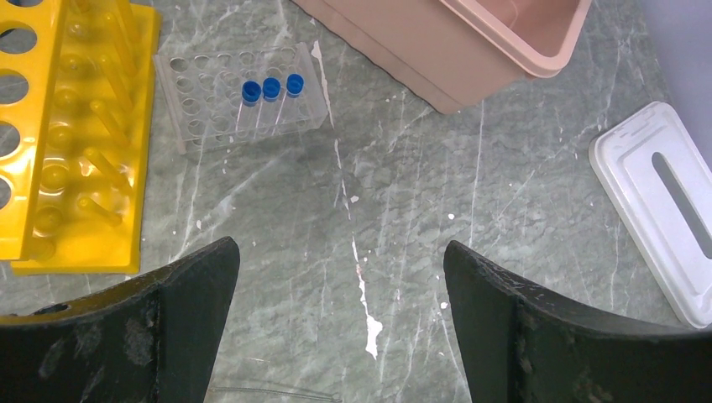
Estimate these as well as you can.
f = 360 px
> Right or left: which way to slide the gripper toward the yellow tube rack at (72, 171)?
Should be left.
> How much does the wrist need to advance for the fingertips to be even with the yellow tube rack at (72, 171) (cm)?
Estimated 10.8 centimeters.
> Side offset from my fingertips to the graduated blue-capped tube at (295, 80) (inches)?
Something like 1.6 inches to the left.
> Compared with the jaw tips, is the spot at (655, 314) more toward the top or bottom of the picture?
The spot at (655, 314) is closer to the bottom edge than the jaw tips.
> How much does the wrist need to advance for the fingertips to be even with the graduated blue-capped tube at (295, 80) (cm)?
The graduated blue-capped tube at (295, 80): 16.4 centimeters.
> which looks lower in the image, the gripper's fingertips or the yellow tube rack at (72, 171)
The gripper's fingertips are lower in the image.
